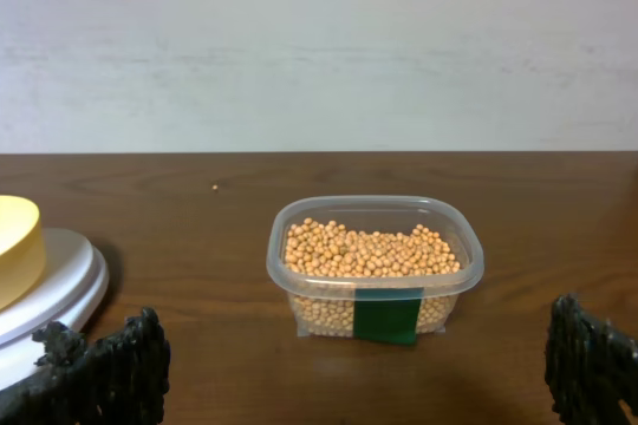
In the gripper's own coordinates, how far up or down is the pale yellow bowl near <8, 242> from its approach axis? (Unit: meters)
0.061m down
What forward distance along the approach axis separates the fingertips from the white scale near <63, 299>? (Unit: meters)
0.159m
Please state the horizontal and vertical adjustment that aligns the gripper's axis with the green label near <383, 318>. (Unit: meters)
0.025m to the right, 0.114m down
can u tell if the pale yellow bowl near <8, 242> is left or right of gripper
left
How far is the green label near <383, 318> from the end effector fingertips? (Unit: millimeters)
189mm
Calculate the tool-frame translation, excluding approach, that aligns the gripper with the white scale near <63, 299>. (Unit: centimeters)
21.5cm to the left, 10.8cm down
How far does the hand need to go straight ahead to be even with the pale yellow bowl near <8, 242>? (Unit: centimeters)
16.1cm
